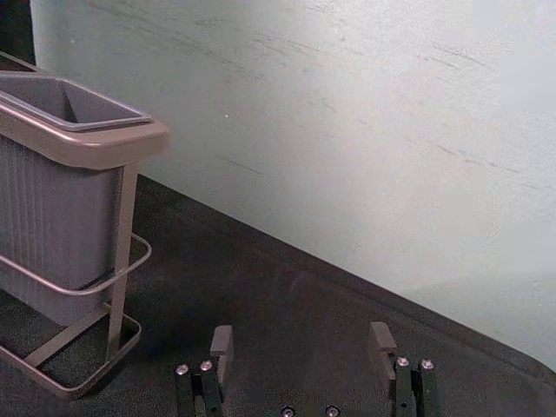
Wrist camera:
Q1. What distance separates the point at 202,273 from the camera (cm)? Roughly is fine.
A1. 34 centimeters

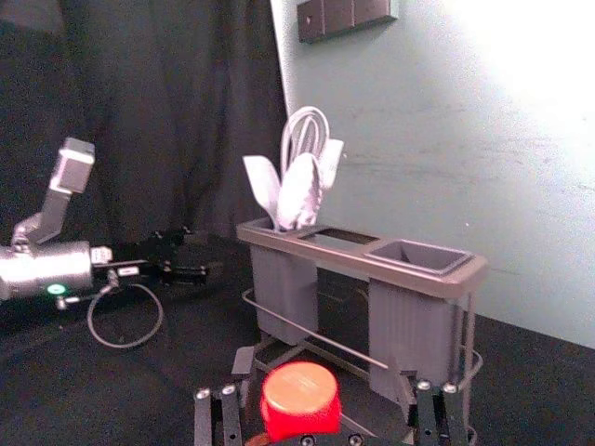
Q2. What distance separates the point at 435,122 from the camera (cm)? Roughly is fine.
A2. 77 centimeters

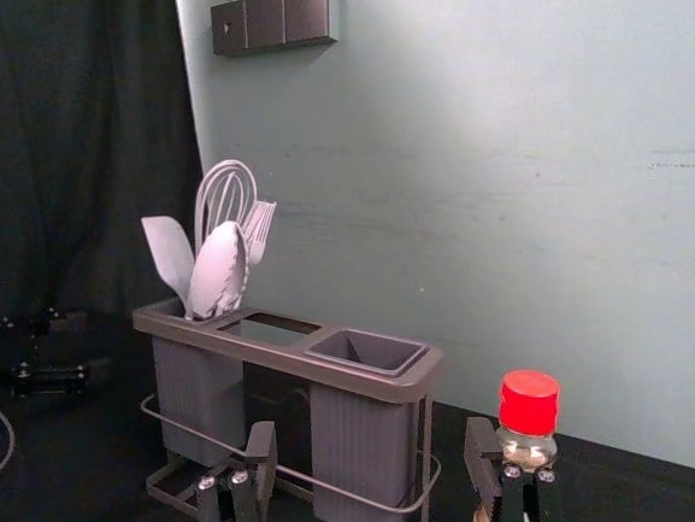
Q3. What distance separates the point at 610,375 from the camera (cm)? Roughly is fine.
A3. 73 centimeters

